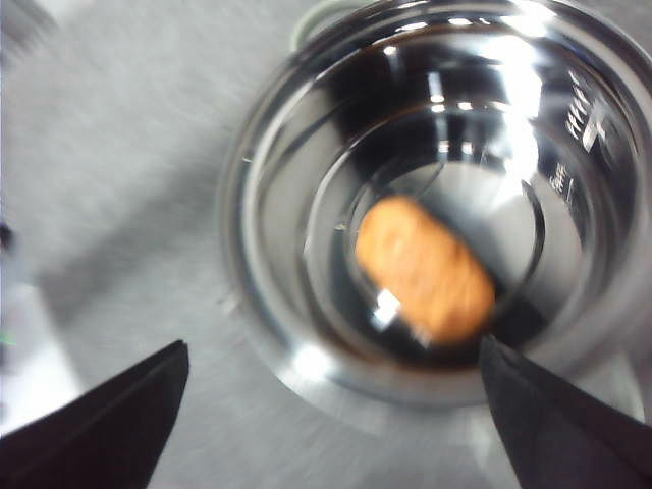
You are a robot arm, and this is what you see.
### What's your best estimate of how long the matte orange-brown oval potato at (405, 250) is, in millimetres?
94 millimetres, roughly.

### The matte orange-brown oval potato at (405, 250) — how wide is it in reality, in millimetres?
Maybe 49 millimetres.

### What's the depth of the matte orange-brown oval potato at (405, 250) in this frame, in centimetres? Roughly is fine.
About 26 centimetres from the camera.

